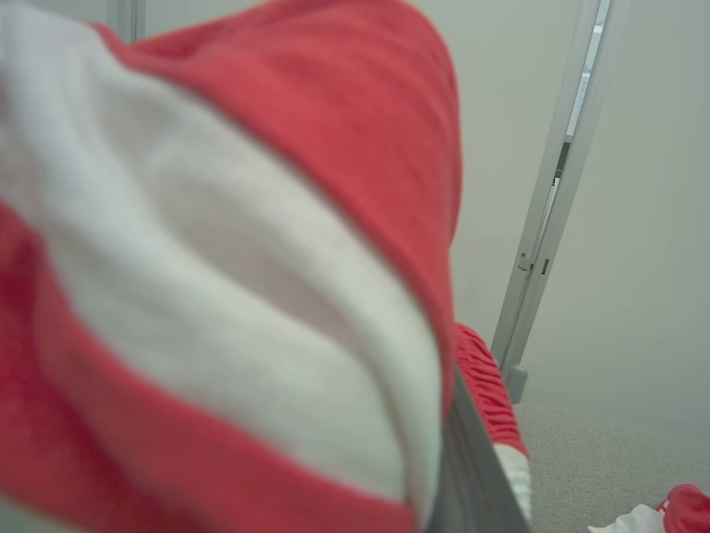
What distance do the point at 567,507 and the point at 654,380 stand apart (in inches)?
23.29

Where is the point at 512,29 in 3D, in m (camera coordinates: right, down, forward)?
(0.300, -0.454, 0.661)

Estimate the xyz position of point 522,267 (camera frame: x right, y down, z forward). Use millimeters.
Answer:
(364, 3, 762)

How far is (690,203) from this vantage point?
63.8cm

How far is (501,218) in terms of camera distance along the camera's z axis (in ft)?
2.462

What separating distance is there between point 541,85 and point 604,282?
0.422m

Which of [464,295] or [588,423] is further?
[464,295]

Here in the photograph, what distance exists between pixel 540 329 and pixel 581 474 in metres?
0.448

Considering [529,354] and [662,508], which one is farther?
[529,354]

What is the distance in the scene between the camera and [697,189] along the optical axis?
630mm

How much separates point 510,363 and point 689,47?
2.329ft

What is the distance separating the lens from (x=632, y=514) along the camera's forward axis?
11.98 inches

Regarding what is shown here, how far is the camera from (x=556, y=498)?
349 millimetres

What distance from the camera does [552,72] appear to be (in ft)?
2.164

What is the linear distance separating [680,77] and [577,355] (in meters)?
0.583

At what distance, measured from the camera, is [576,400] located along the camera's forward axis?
78.5cm

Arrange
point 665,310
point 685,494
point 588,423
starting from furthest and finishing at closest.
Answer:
point 665,310 → point 588,423 → point 685,494

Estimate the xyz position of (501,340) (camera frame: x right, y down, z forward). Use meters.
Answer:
(0.336, 0.172, 0.810)

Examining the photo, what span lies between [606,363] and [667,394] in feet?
0.488

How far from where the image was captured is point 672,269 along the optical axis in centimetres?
67.3

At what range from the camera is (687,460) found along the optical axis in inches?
15.37

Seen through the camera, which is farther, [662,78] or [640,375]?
[640,375]

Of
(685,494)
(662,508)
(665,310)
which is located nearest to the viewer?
(685,494)
